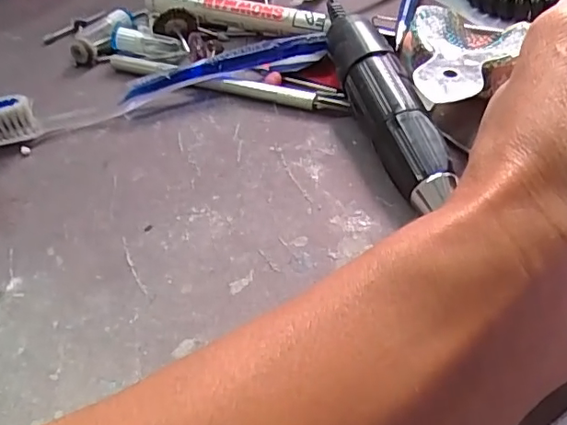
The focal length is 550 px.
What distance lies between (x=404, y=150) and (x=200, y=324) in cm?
9.9

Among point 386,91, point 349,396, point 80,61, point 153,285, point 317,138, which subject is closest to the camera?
point 349,396

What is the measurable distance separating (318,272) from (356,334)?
0.087 meters

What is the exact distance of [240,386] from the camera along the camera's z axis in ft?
0.353

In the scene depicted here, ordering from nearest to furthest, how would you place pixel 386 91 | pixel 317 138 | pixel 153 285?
pixel 153 285 → pixel 386 91 → pixel 317 138

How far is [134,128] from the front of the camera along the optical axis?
0.876 ft

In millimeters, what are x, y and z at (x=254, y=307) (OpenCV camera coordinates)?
(-10, 33, 193)

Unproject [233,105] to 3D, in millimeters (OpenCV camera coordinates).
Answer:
(-24, -53, 272)

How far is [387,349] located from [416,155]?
4.36 inches

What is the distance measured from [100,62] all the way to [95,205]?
11.2 centimetres

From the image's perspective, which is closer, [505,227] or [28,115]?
[505,227]

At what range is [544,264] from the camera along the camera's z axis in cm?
11.8

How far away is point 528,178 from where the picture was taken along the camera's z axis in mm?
123

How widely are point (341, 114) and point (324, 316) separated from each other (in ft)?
0.523

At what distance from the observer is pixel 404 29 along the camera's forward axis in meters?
0.275

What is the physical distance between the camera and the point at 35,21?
0.349 m

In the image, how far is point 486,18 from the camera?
31.1 centimetres

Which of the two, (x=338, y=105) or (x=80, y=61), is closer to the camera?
(x=338, y=105)

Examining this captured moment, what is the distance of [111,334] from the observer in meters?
0.192

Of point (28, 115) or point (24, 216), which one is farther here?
point (28, 115)

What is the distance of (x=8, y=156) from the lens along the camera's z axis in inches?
10.23

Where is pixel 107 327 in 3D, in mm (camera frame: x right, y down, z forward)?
(-59, 39, 194)

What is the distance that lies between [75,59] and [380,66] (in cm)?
17.0
